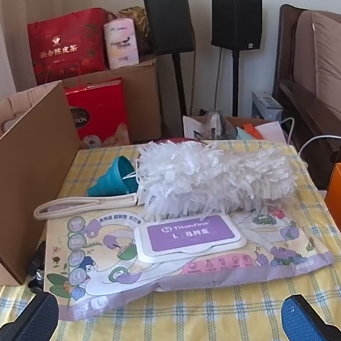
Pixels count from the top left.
Prompt: Judging from the image, how far is the flat wipes pack at (190, 250) from the white duster at (212, 179)? Report lengths in millimetres. Digits only.
Response: 75

Prompt: depth from camera for the surface at (261, 185)
Report lengths in millimetres. Digits only.
Response: 288

Prompt: Say the depth of the white duster at (212, 179). Report lengths in millimetres. Digits only.
Response: 274

Prompt: The flat wipes pack at (190, 250) or the surface at (166, 98), which one's closer?
Response: flat wipes pack at (190, 250)

